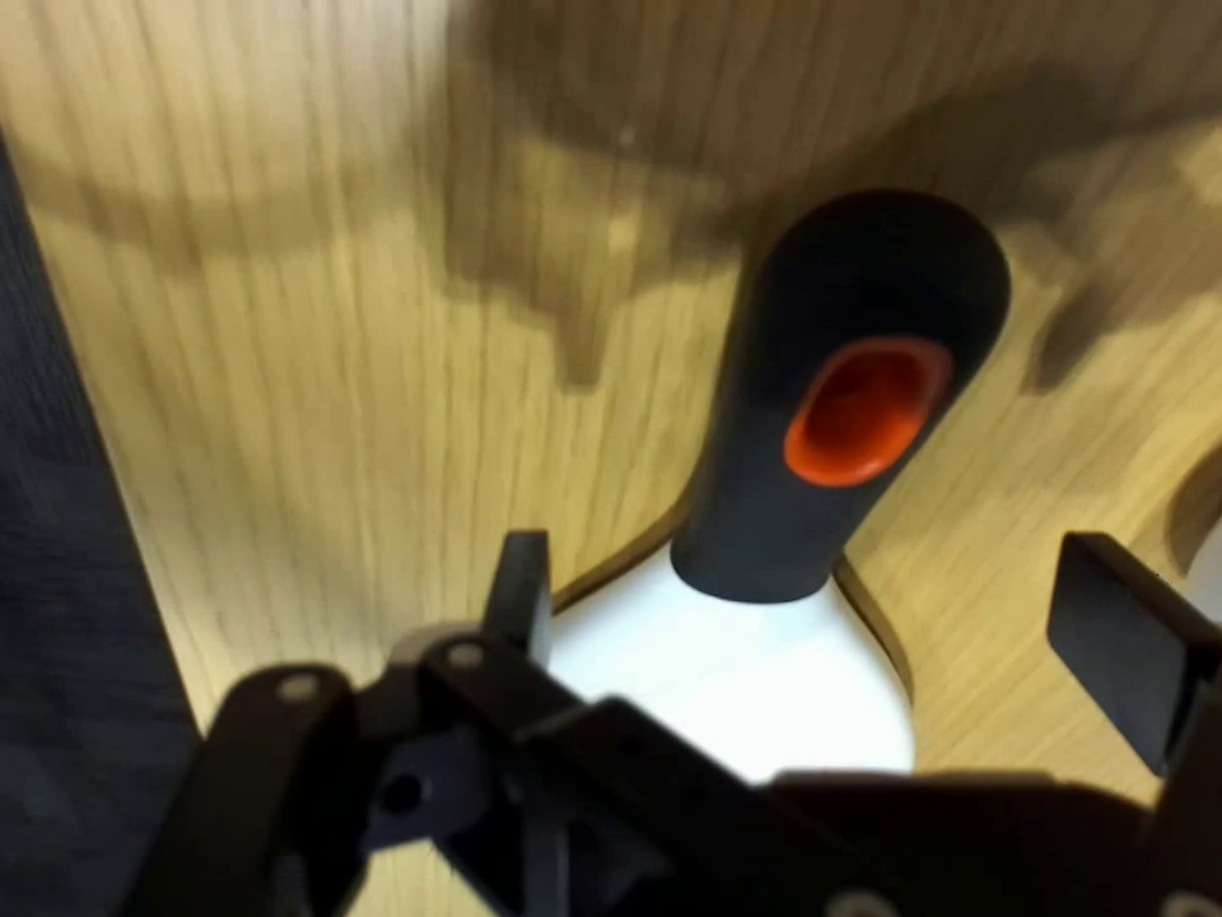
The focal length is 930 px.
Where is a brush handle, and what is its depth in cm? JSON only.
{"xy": [873, 316], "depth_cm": 14.3}
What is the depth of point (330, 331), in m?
0.174
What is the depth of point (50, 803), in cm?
203.9
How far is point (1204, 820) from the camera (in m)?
0.083
